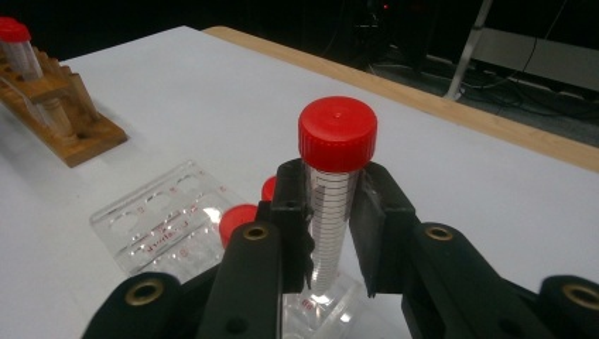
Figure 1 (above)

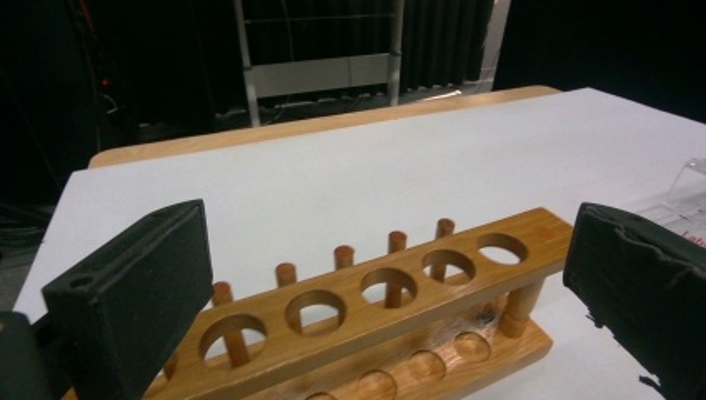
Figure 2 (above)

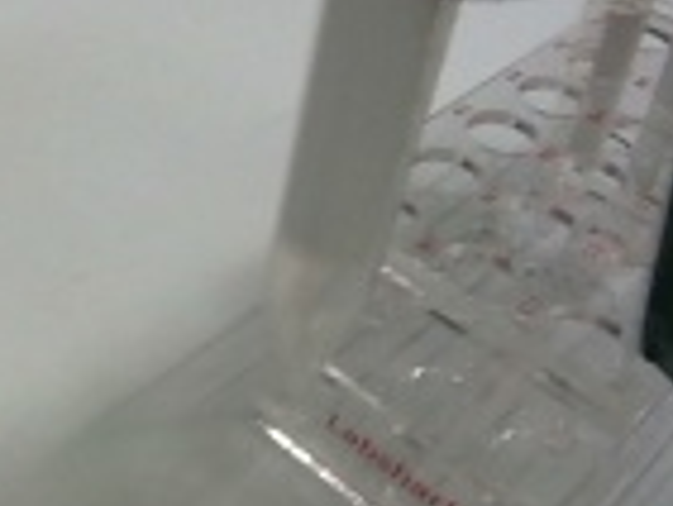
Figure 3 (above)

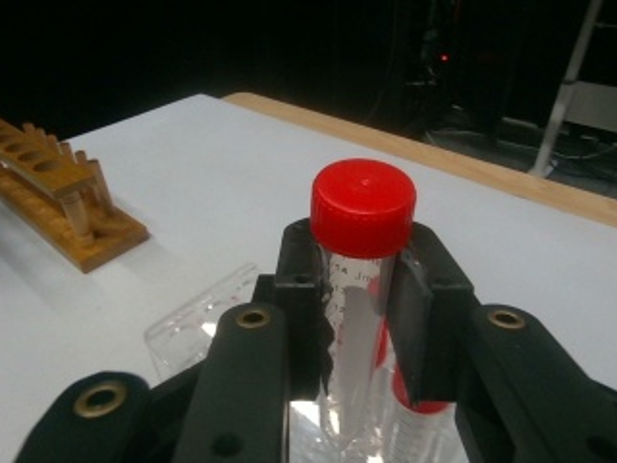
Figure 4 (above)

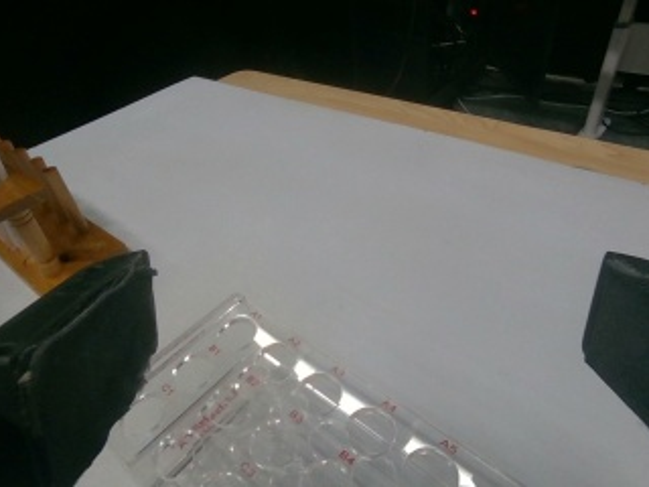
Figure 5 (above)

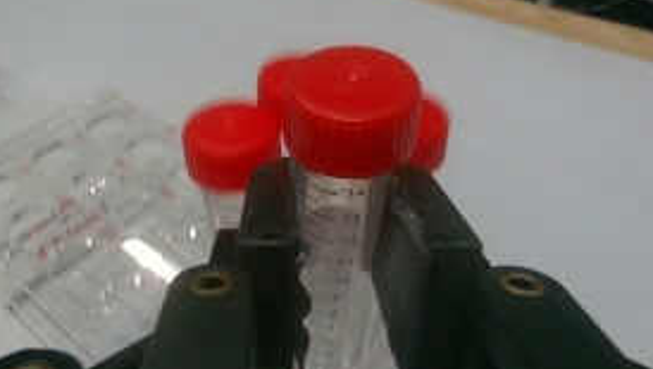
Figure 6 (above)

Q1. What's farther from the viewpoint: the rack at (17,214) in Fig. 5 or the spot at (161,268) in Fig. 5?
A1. The spot at (161,268) in Fig. 5 is more distant.

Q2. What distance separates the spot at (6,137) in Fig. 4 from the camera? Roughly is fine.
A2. The spot at (6,137) in Fig. 4 sits about 16 in away.

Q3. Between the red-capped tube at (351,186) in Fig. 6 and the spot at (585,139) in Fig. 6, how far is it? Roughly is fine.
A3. It's about 11 in.

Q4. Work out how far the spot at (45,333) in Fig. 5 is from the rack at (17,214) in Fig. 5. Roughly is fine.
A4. roughly 11 in

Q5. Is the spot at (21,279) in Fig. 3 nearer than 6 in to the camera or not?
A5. no

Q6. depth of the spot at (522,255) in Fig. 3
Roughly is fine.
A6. The depth is 9 in.

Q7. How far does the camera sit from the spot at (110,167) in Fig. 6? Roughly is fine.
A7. About 7 in from the camera.

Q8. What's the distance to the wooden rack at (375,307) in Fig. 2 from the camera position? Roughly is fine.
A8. Close to 5 in.

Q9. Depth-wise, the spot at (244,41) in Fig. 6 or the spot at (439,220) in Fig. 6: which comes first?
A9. The spot at (439,220) in Fig. 6, by the look of it.

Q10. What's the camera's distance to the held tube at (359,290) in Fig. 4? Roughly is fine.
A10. 3 in from the camera.

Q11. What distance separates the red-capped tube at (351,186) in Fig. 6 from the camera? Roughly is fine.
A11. 3 in.

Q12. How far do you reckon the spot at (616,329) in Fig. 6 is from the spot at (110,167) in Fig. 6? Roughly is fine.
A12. ~8 in

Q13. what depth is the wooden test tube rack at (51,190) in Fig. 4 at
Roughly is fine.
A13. Somewhere near 13 in.

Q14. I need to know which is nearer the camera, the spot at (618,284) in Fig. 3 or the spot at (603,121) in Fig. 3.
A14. The spot at (618,284) in Fig. 3 is nearer.

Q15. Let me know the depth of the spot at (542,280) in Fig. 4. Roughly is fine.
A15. That's 14 in.

